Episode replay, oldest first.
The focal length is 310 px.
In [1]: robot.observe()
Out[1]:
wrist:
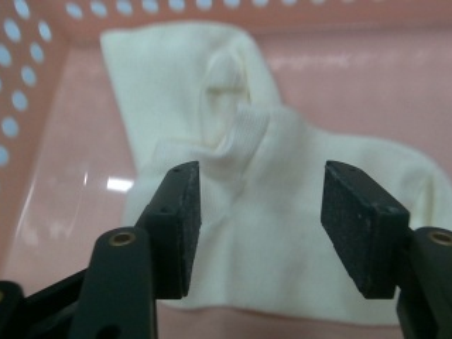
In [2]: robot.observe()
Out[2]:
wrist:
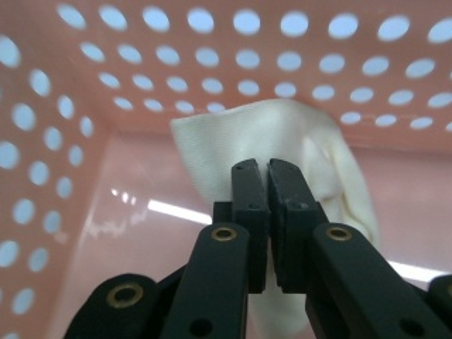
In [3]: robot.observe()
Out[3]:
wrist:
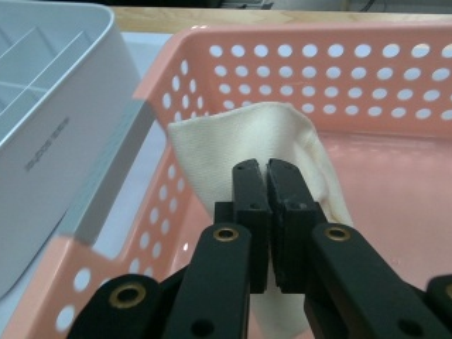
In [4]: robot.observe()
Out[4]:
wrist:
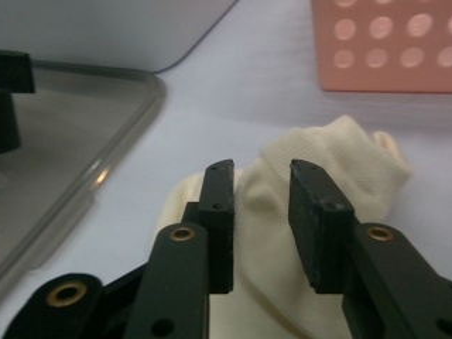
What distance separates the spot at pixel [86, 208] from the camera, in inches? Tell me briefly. I'd say 6.3 in.
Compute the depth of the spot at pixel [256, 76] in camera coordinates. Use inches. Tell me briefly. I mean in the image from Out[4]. The camera is 7.7 in from the spot at pixel [256, 76].
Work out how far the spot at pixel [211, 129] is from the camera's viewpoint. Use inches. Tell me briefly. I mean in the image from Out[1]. Roughly 5.3 in.
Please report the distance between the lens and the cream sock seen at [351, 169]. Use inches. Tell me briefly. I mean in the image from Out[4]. Maybe 4.2 in.
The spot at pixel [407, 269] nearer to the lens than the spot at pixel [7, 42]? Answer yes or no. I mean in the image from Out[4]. Yes.
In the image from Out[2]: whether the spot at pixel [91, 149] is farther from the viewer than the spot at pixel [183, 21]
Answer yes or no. Yes.
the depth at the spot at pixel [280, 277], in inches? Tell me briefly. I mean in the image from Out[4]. About 3.6 in.
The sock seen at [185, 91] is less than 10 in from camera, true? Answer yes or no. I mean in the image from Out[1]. Yes.
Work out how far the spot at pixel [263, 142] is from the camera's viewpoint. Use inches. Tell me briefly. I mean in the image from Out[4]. Approximately 6.3 in.
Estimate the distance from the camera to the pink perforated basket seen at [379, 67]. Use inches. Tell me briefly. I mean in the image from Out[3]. Its depth is about 7.0 in.
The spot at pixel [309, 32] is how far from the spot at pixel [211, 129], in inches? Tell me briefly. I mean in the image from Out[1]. Just about 3.4 in.
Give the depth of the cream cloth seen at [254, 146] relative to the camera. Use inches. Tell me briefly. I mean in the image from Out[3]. Approximately 4.6 in.
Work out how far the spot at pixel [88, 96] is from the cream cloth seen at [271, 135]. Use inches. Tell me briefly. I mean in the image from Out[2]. Around 3.4 in, point to point.
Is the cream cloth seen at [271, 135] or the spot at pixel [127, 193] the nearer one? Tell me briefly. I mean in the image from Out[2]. I'd say the cream cloth seen at [271, 135].
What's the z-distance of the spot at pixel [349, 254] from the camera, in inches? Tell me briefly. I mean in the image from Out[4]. 2.7 in.
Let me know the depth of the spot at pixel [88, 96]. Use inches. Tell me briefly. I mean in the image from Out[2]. 5.5 in or so.
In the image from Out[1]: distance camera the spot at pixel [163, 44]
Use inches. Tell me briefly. Around 6.0 in.
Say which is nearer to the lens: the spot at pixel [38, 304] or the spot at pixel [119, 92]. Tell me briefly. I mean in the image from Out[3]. It's the spot at pixel [38, 304].
